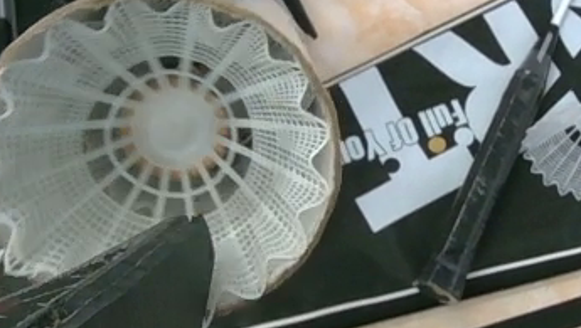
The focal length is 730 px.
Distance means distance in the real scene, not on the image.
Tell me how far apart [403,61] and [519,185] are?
117 mm

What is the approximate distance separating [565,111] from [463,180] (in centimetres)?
8.0

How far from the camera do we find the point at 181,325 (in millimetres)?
139

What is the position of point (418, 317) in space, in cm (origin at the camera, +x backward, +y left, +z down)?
(-46.1, -8.2, 9.8)

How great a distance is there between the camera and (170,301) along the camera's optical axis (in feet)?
0.440

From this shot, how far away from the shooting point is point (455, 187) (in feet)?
1.544

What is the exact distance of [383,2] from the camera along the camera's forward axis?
0.527 meters

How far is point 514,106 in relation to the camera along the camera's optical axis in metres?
0.465

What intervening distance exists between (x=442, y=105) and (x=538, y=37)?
87 millimetres

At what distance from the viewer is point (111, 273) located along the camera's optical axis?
4.64 inches

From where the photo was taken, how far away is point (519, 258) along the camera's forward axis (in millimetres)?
455

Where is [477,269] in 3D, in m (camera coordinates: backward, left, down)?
(-0.454, -0.119, 0.068)

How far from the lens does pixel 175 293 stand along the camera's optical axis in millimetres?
136

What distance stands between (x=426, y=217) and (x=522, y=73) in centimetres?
11.8

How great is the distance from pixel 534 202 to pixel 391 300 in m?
0.114

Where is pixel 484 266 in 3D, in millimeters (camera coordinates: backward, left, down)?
(-454, -124, 66)

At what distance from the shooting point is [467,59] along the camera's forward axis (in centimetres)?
49.7
